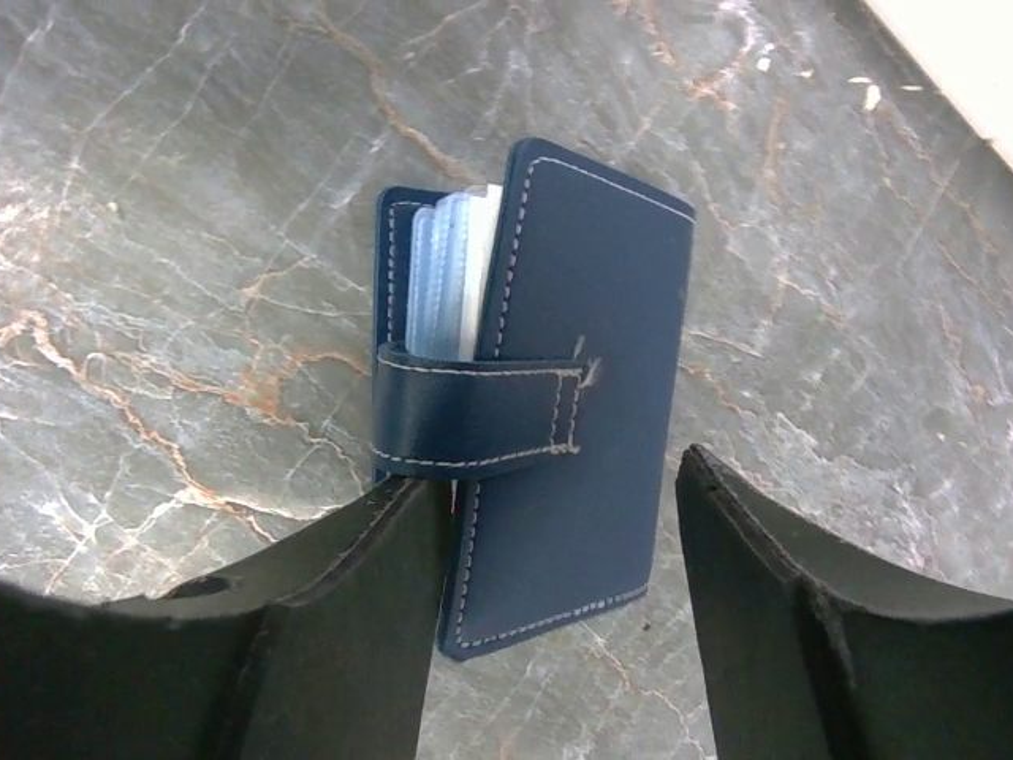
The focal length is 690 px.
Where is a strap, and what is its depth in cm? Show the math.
Location: (474, 418)
Edges: (471, 479), (482, 361)
Span in pixels = √((482 − 471)² + (479 − 361)²) = 119 px
Actual span ≈ 2.3 cm
Depth = focal length × actual span ÷ span in pixels = 690 × 2.3 ÷ 119 = 13.3 cm
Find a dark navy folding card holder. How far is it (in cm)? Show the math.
Location: (534, 423)
Edges: (519, 639), (539, 139)
Span in pixels = √((539 − 519)² + (639 − 139)²) = 500 px
Actual span ≈ 10.6 cm
Depth = focal length × actual span ÷ span in pixels = 690 × 10.6 ÷ 500 = 14.6 cm
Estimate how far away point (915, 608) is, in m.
0.063
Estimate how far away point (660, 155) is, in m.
0.188
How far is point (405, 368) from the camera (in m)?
0.122
